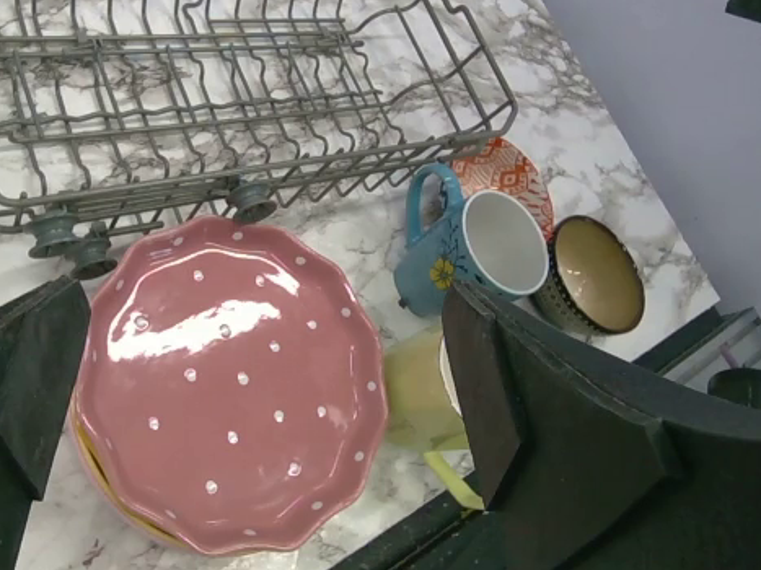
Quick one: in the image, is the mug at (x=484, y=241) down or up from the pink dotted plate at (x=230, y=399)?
up
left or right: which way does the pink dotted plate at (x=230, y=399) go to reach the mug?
right
